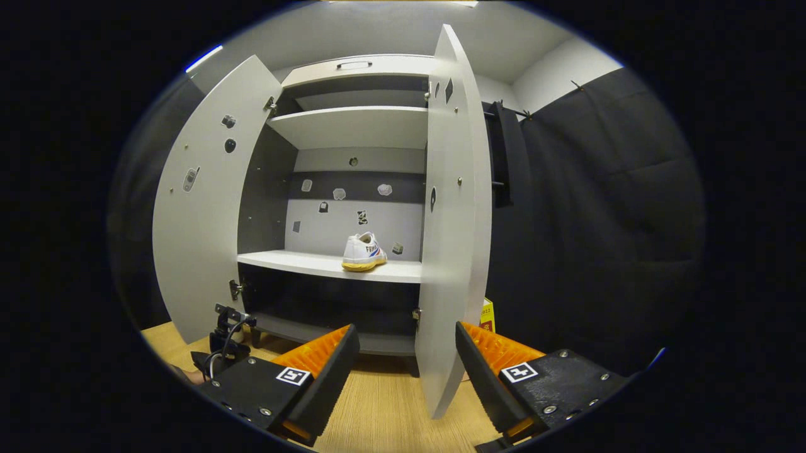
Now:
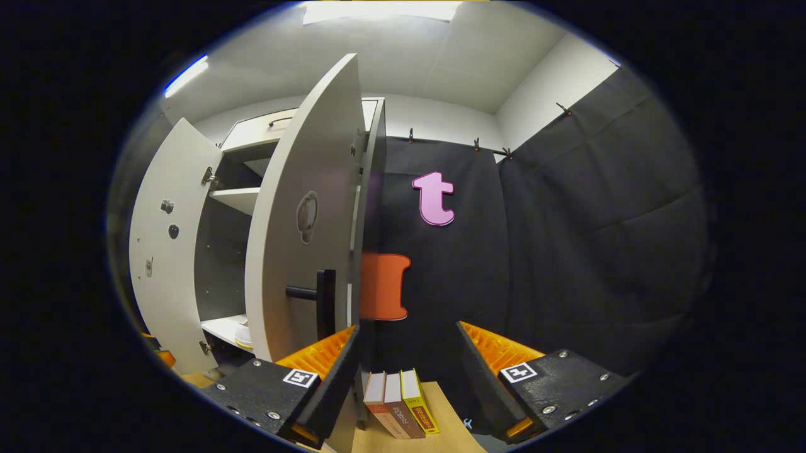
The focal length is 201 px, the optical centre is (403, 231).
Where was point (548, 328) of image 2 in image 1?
[571, 259]
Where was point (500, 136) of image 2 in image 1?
[516, 101]
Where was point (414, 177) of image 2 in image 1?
hidden
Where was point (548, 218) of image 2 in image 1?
[565, 166]
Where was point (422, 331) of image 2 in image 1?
hidden
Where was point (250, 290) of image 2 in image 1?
[471, 99]
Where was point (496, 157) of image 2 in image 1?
[518, 117]
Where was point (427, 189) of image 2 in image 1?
hidden
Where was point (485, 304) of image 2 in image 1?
[515, 238]
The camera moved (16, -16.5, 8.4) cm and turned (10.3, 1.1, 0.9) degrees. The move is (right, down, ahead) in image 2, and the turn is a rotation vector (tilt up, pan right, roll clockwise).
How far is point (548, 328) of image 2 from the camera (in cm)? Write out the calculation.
In image 1: (571, 259)
Lens distortion: too large to triangulate
Depth by eye ≈ 49.6 cm
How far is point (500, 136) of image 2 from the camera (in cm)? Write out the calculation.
In image 1: (516, 101)
Lens distortion: too large to triangulate
Depth by eye ≈ 145.8 cm
